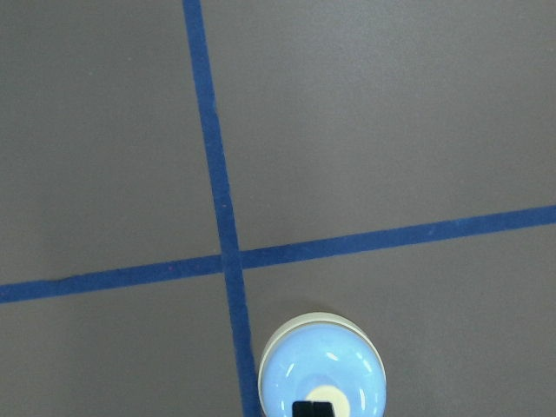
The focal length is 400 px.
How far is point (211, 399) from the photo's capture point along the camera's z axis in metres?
0.21

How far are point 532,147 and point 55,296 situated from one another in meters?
0.27

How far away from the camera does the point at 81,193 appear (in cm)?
21.9

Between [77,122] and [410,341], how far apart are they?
217mm

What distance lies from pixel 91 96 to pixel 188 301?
0.12 metres

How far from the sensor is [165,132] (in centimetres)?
22.1

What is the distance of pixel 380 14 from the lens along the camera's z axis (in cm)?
22.2

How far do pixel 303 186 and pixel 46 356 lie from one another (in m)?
0.17

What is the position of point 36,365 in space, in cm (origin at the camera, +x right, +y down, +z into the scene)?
(-13.0, 8.6, 21.6)

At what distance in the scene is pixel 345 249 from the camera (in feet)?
0.71

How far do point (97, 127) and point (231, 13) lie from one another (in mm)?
98

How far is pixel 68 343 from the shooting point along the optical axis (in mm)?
216

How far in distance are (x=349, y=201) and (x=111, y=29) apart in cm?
16.4

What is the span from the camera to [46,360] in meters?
0.22

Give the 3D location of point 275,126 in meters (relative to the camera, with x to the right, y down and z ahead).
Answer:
(-0.001, -0.044, 0.220)

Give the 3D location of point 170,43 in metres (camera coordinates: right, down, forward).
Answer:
(-0.060, -0.091, 0.223)

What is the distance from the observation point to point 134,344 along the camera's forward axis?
8.49 inches

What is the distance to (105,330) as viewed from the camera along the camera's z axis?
0.709ft
